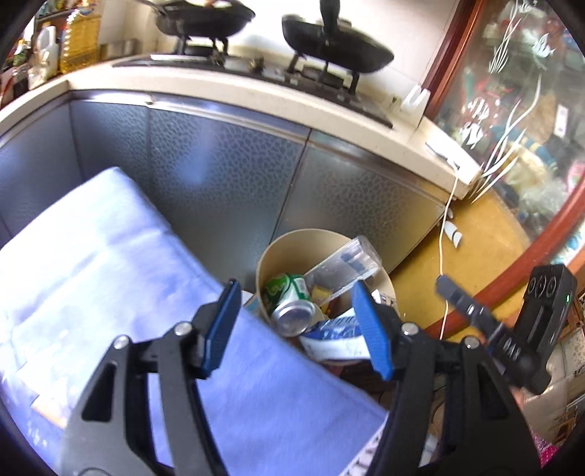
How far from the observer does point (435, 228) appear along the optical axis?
0.523 metres

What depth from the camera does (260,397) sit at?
14.4 centimetres

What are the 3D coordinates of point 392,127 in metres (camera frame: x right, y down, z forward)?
(0.210, -0.227, 0.423)

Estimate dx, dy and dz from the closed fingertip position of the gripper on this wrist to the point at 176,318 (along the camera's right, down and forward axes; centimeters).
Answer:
(-10.2, 3.9, 3.3)

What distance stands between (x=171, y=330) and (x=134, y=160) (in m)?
0.602

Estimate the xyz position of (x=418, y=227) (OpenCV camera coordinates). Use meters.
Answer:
(0.304, -0.010, 0.503)

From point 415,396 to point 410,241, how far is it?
562mm

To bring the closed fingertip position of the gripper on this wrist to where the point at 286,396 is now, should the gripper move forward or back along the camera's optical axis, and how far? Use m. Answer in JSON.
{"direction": "forward", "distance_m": 0.021}

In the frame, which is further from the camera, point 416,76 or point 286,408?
point 416,76

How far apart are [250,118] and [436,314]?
56.6 centimetres

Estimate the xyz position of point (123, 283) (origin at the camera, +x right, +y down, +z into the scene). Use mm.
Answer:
(-158, 47, 159)

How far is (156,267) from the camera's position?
185 millimetres

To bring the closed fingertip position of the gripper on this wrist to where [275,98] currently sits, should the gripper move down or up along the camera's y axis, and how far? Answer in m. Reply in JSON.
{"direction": "up", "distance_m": 0.262}

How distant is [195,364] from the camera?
61 mm

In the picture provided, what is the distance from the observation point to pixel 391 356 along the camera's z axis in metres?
0.065

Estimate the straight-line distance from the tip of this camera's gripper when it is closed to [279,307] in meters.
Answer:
0.144

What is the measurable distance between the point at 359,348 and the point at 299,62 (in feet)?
2.297

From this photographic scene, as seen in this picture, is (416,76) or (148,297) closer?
(148,297)

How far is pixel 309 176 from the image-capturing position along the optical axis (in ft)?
1.500

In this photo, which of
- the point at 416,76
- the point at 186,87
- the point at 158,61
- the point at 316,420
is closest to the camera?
the point at 316,420

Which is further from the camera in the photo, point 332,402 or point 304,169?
point 304,169

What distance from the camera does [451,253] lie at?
17.38 inches

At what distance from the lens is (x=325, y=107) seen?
35.0cm

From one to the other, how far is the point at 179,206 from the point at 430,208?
0.644m

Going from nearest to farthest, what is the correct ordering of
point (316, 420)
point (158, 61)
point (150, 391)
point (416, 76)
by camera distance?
point (150, 391), point (316, 420), point (158, 61), point (416, 76)

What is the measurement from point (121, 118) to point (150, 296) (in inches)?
20.02

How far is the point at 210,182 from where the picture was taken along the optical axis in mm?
498
